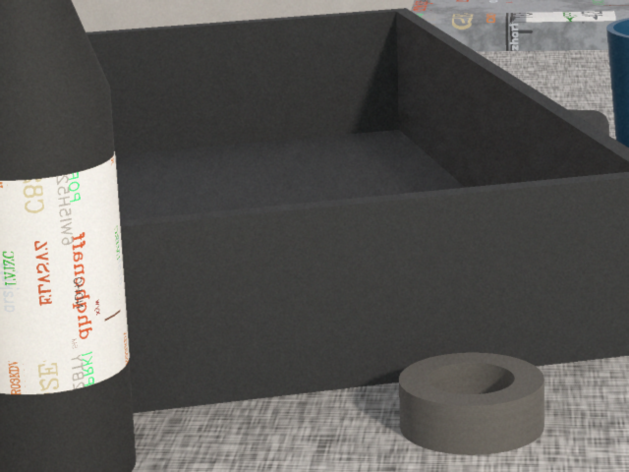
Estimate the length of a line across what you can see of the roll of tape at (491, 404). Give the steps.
Physical size ≈ 5.3 cm
Edges: (399, 404), (543, 404)
Size in pixels = 543 − 399 = 144 px
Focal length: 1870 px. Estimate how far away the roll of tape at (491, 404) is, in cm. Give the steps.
Distance from the camera = focal length × physical size ÷ size in pixels = 1870 × 5.3 ÷ 144 = 68.8 cm
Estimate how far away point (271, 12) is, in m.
3.516
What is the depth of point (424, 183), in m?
1.009
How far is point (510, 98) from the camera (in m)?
0.906
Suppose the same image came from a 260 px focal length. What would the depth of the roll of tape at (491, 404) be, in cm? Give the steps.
Distance from the camera = focal length × physical size ÷ size in pixels = 260 × 5.3 ÷ 144 = 9.6 cm
